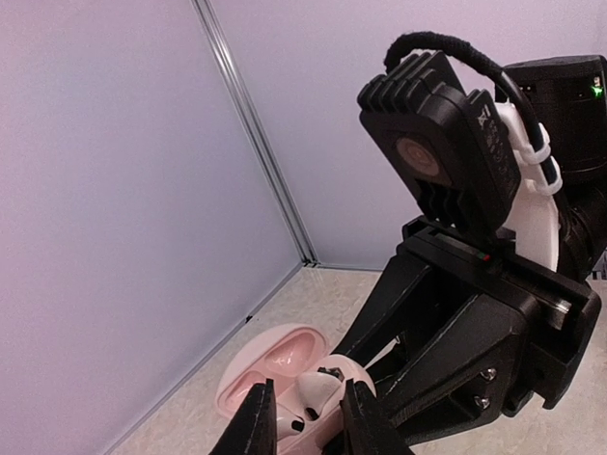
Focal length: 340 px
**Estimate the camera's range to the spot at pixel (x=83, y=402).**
The spot at pixel (x=83, y=402) sits about 49.2 centimetres away.

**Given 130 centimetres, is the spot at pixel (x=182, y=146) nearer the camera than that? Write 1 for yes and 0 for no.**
1

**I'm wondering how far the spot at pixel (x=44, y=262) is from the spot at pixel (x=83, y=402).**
Roughly 27.3 centimetres.

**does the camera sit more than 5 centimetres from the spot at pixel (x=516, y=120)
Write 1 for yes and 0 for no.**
1

